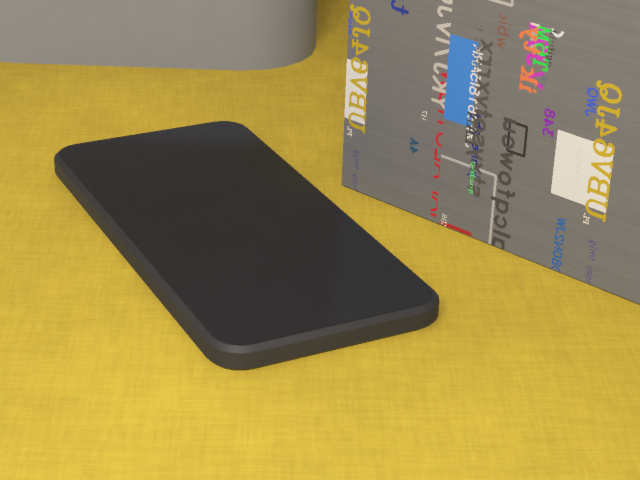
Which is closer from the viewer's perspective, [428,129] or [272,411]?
[272,411]

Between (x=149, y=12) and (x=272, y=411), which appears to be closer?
(x=272, y=411)

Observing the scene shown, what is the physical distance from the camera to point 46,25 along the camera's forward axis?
621 mm

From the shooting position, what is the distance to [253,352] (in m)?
0.418

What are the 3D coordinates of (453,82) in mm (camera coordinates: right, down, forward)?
(42, -50, 482)

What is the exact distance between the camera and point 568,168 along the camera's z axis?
463mm

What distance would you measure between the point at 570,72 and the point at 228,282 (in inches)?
4.67

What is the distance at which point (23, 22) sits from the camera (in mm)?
620

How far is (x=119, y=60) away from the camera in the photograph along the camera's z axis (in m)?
0.627

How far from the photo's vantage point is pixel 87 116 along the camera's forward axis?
58.0cm

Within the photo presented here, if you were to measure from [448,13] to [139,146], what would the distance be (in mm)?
126

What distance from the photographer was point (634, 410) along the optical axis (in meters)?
0.411

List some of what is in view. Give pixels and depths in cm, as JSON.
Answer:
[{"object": "phone", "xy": [242, 245], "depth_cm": 47.1}]

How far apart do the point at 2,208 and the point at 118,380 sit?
11.6cm

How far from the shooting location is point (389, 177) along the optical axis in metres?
0.514

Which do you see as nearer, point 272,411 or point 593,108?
point 272,411

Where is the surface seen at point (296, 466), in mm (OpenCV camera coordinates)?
(-6, 57, 383)

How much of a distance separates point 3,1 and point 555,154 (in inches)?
10.26
